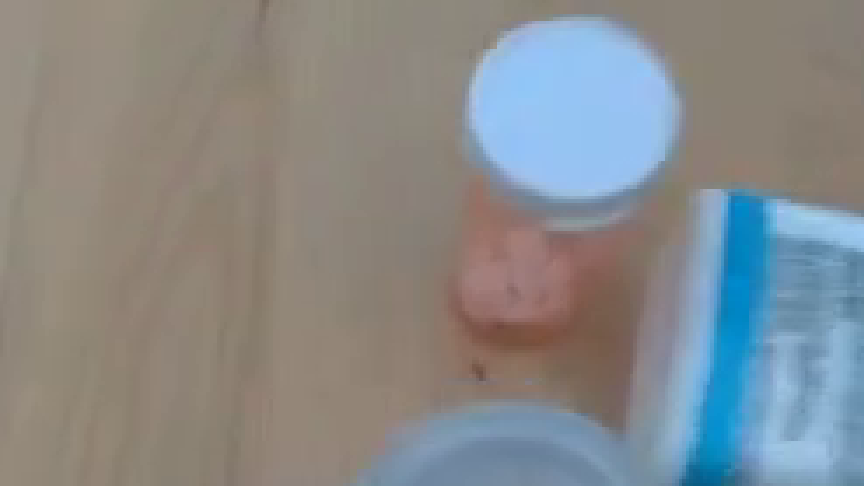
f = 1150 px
The pinkish-orange bottle at <575, 99>: how wide? Report lengths in inches.
=> roughly 0.8 inches
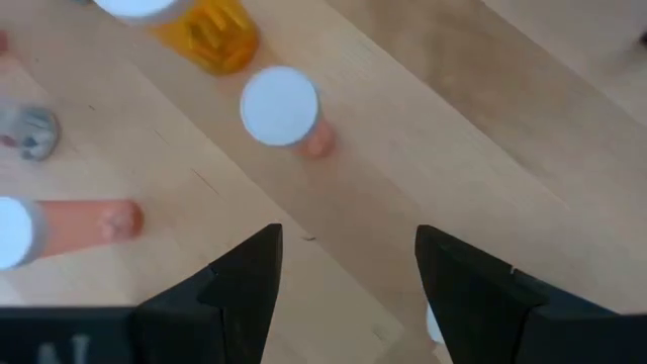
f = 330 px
The white cap at <279, 100>: how wide? Report lengths in inches.
=> roughly 1.0 inches
